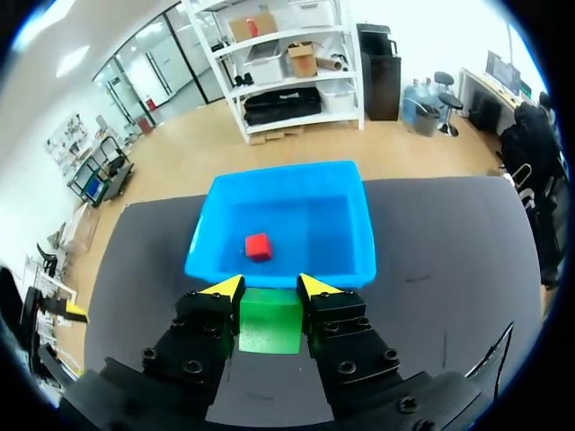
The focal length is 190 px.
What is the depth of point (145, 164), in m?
2.30
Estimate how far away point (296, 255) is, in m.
0.27
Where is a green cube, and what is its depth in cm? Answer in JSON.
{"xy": [270, 313], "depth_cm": 8.8}
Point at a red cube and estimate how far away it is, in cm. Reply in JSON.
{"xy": [258, 246], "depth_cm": 25.8}
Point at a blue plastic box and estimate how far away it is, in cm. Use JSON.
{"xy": [308, 206], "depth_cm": 31.0}
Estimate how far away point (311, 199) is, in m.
0.32
